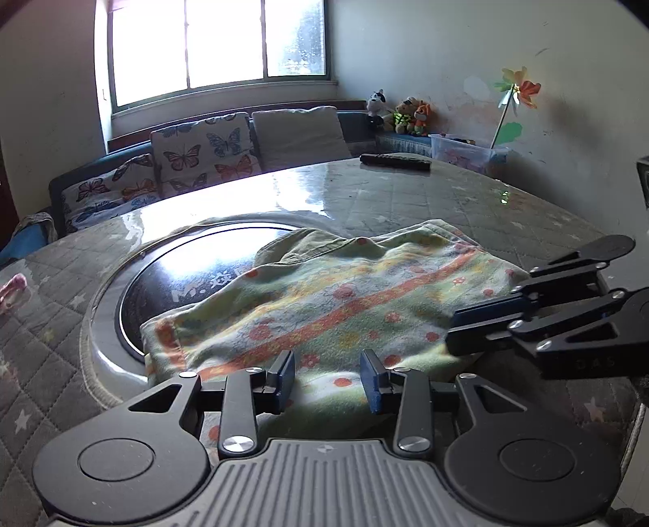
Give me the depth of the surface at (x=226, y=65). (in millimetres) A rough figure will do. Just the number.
2081
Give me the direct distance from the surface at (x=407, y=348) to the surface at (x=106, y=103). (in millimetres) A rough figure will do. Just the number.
2521
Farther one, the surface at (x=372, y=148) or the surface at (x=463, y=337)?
surface at (x=372, y=148)
